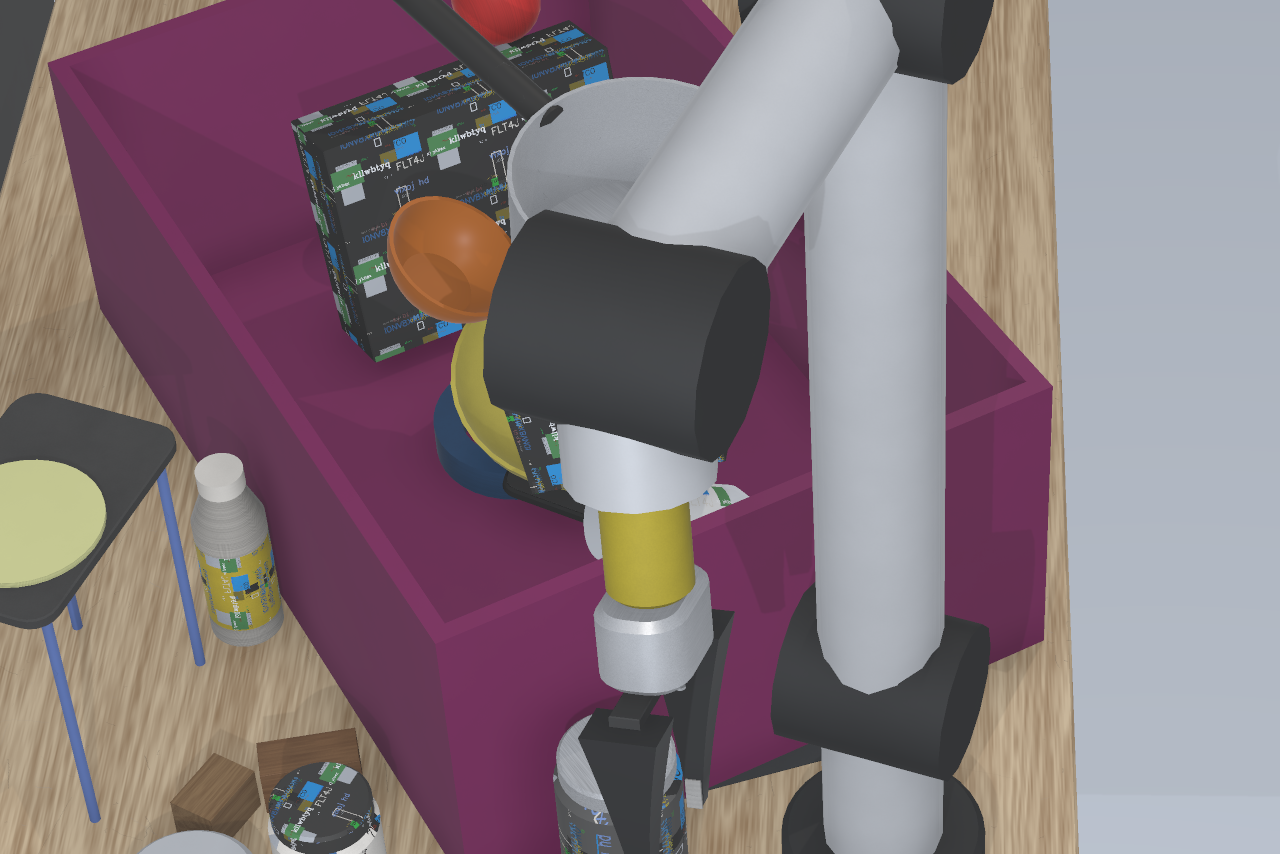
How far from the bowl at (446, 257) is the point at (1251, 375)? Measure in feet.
4.8
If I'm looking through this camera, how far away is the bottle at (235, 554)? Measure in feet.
7.3
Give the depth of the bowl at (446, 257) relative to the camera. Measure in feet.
7.8
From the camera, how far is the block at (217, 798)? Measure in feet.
7.1
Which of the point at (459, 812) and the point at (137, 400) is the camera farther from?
point at (137, 400)
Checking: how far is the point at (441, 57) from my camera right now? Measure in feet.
8.3
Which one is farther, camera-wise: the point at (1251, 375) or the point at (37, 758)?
point at (1251, 375)
